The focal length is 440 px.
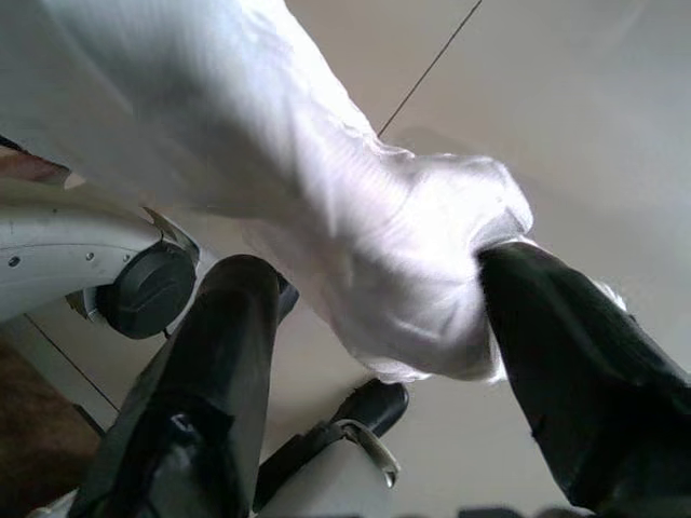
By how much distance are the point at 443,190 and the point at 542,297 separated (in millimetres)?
25

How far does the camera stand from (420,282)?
82 millimetres

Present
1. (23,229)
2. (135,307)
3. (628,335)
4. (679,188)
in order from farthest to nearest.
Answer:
(679,188)
(135,307)
(23,229)
(628,335)

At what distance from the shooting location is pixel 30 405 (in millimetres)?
819

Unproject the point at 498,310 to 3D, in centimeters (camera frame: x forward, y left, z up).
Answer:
(8.4, -2.9, -1.1)

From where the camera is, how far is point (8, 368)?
2.748ft

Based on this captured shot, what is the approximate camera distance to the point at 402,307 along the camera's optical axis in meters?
0.086

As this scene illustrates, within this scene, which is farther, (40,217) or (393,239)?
(40,217)

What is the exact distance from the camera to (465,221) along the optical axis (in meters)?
0.084

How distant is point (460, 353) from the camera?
10.3 centimetres

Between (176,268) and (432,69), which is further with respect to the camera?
(432,69)

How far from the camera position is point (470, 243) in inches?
3.40

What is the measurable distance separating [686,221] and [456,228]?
622mm

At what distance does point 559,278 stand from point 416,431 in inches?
25.66

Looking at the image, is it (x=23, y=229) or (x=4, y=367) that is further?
(x=4, y=367)

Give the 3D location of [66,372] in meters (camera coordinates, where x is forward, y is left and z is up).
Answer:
(0.859, 0.553, -0.233)

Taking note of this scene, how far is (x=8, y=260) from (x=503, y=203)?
0.946 feet

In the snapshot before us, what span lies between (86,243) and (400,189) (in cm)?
30.2

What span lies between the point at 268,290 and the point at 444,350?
0.152ft

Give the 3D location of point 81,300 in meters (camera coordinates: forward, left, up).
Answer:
(0.351, 0.214, -0.037)

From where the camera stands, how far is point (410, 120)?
0.659 meters

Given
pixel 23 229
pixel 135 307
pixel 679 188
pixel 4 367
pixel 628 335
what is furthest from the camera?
pixel 4 367

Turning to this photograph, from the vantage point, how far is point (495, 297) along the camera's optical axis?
0.086 m
